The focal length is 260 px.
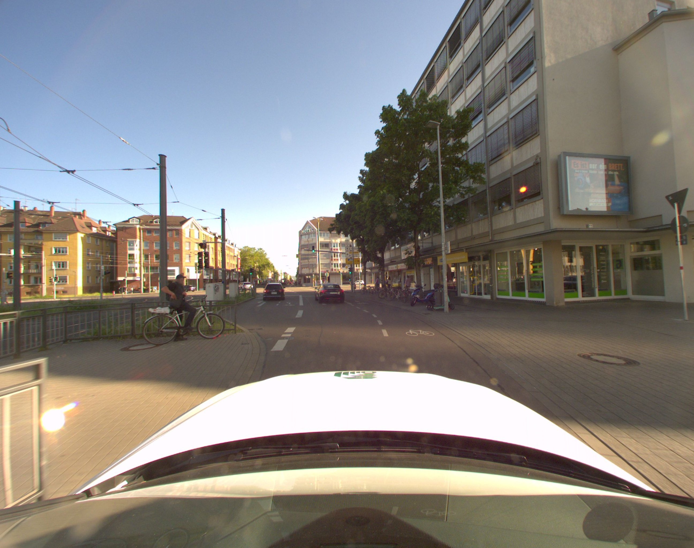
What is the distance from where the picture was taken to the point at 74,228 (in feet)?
200

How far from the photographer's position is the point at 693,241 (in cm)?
1221

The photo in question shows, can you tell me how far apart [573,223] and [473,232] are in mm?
5667

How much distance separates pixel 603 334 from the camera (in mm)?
6553

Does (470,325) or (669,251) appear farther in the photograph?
(669,251)

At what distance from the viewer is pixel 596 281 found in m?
14.2

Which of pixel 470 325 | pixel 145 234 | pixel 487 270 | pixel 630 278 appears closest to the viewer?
pixel 470 325

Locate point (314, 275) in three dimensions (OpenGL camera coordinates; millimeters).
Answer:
(-10958, -831, -76556)

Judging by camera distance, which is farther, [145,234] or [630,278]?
[145,234]

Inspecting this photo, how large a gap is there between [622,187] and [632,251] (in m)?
3.12

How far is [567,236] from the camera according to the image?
11485 mm

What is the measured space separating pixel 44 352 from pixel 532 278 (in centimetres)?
1765

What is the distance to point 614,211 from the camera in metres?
12.1

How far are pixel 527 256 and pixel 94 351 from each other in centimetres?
1966

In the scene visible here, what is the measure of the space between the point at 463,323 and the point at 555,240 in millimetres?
7355

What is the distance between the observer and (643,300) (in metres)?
11.9

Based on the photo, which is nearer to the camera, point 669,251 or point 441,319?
point 441,319

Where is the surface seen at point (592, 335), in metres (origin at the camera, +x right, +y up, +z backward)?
(5.96, -1.54, -6.42)

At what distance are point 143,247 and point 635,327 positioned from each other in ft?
280

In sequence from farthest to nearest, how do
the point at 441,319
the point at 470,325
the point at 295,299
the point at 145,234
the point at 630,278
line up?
the point at 145,234 > the point at 295,299 > the point at 630,278 > the point at 441,319 > the point at 470,325

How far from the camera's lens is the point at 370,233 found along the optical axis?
50.5 ft

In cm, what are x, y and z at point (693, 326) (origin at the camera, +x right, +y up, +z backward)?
(951, -148, -724)

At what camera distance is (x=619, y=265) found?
505 inches
